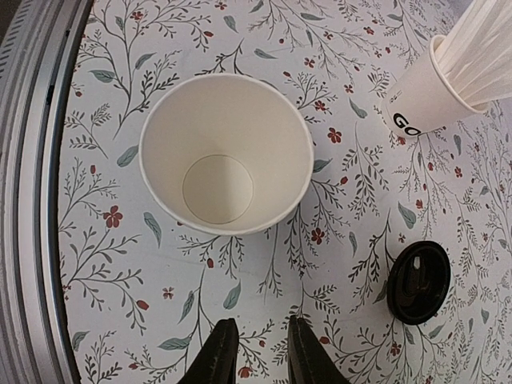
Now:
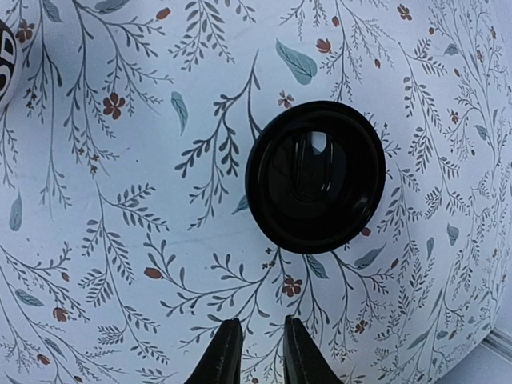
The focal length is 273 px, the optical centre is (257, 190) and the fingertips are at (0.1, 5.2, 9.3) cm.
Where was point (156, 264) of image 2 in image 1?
[328, 334]
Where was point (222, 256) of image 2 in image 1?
[364, 329]
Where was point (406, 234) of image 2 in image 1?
[456, 316]
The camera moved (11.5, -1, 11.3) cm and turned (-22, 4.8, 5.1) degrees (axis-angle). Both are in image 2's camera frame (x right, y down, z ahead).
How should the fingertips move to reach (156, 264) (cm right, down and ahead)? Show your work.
In image 1: (328, 334)
Lens distortion: too large to triangulate
Depth ≈ 15.4 cm
Right of the camera ≈ -6.1 cm
Down from the camera ≈ 4.5 cm
From the fingertips = (right, down, depth) − fingertips = (-6.1, 4.5, 15.4) − (0.1, 5.2, 9.3) = (-6.2, -0.7, 6.1) cm
Between the fingers? no
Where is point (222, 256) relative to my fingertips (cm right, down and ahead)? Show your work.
In image 1: (364, 329)
Lens distortion: too large to triangulate
Depth ≈ 16.5 cm
Right of the camera = (x − centre x) × depth ÷ focal length = (222 − 257) × 16.5 ÷ 273 = -2.1 cm
Down from the camera = (y − centre y) × depth ÷ focal length = (256 − 190) × 16.5 ÷ 273 = 4.0 cm
From the fingertips = (right, down, depth) − fingertips = (-2.1, 4.0, 16.5) − (0.1, 5.2, 9.3) = (-2.2, -1.2, 7.2) cm
Between the fingers? no
